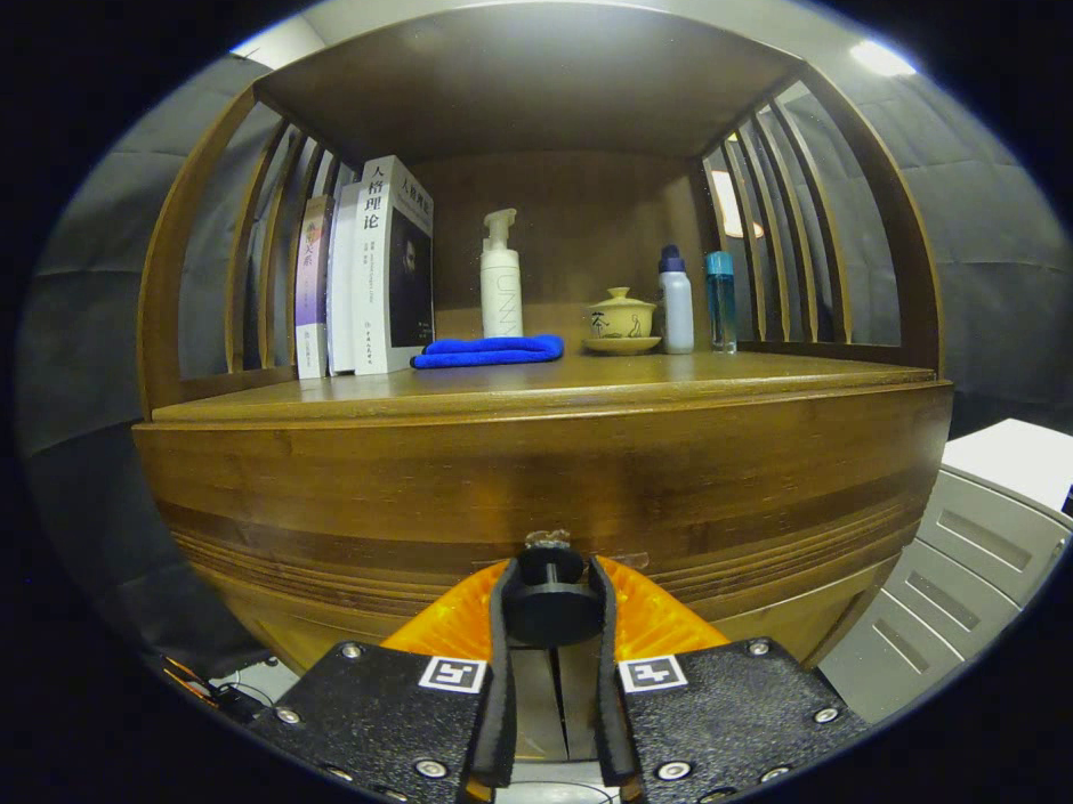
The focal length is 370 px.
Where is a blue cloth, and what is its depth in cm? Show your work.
Pixel: (505, 349)
Endpoints: (420, 355), (563, 347)
Span in the image = √((563 − 420)² + (355 − 347)²) = 143 px
Actual span ≈ 13.7 cm
Depth = focal length × actual span ÷ span in the image = 370 × 13.7 ÷ 143 = 35.4 cm
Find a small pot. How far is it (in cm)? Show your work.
Pixel: (621, 315)
Endpoints: (588, 312), (652, 312)
Span in the image = 652 − 588 = 64 px
Actual span ≈ 6.8 cm
Depth = focal length × actual span ÷ span in the image = 370 × 6.8 ÷ 64 = 39.3 cm
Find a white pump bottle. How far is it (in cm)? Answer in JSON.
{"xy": [500, 258], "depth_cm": 36.4}
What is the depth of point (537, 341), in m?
0.34
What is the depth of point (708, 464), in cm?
13.4
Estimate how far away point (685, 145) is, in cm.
39.0
